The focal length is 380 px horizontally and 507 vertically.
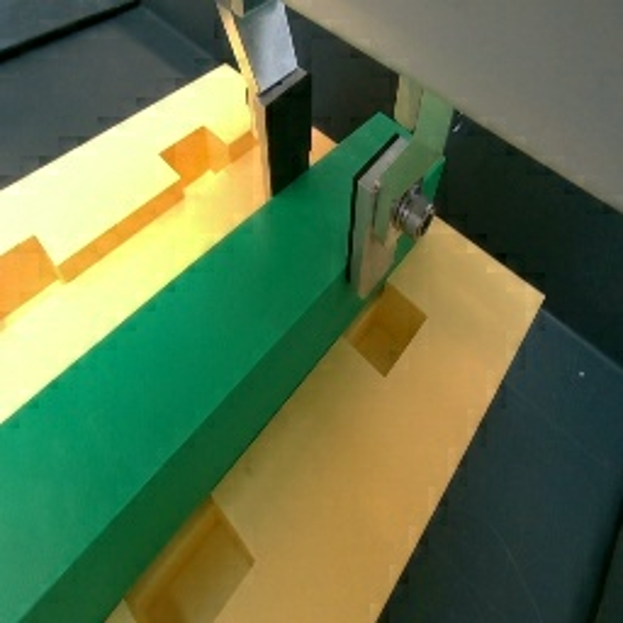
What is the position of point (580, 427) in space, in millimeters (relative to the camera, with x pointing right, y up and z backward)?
(150, -47, -205)

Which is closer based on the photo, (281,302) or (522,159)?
(281,302)

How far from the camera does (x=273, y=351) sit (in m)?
0.12

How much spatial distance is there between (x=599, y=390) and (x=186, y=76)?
0.38 meters

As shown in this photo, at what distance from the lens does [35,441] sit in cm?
9.6

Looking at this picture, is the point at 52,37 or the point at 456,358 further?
the point at 52,37

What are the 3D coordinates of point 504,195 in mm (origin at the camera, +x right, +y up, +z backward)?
(125, 54, -235)

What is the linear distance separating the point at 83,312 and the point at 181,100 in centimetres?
12.5

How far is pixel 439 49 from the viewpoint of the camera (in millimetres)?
60

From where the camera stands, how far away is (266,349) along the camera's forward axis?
0.374 feet

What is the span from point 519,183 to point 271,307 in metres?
0.18

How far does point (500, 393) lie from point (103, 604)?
200 millimetres

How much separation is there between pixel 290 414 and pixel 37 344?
0.11 m

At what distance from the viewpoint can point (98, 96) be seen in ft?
1.11

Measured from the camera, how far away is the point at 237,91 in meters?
0.25

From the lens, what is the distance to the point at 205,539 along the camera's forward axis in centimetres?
13.4

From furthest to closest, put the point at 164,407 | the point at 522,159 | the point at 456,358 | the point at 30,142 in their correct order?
the point at 30,142
the point at 522,159
the point at 456,358
the point at 164,407

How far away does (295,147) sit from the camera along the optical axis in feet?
0.46

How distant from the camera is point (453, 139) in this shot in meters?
0.24

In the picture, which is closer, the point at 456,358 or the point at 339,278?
the point at 339,278

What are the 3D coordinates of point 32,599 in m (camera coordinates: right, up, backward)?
(-0.058, -0.046, -0.081)

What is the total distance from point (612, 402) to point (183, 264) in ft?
0.79

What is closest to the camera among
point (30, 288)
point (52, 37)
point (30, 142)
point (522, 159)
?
point (30, 288)
